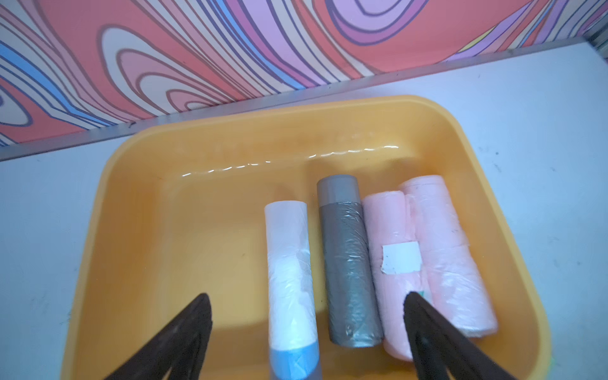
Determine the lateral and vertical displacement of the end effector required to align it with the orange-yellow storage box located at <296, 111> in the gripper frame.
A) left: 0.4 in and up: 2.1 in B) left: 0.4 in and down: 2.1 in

A) left: 0.4 in and up: 2.1 in

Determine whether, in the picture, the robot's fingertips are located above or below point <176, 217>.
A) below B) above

A) below

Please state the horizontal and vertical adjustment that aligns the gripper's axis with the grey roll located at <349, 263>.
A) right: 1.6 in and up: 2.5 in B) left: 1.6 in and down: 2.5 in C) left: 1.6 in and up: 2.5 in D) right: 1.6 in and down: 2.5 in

D) right: 1.6 in and down: 2.5 in

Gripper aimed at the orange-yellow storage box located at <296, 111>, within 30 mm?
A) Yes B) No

B) No

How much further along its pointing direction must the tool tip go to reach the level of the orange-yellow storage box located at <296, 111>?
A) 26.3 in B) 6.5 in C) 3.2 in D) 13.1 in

B) 6.5 in

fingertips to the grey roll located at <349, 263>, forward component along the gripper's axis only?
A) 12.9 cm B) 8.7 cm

B) 8.7 cm

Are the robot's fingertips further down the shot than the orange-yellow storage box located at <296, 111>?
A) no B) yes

B) yes

